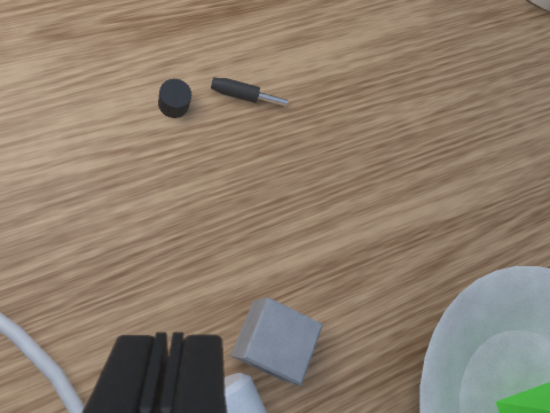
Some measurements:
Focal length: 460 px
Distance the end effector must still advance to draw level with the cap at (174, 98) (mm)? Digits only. 180
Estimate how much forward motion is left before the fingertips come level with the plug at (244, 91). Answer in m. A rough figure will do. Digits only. 0.20
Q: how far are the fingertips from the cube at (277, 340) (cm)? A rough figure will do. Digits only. 13
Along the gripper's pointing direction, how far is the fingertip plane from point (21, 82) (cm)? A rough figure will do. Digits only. 18
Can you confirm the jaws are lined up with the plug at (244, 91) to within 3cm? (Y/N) Y
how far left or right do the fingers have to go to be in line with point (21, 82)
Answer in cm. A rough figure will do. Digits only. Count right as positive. -10
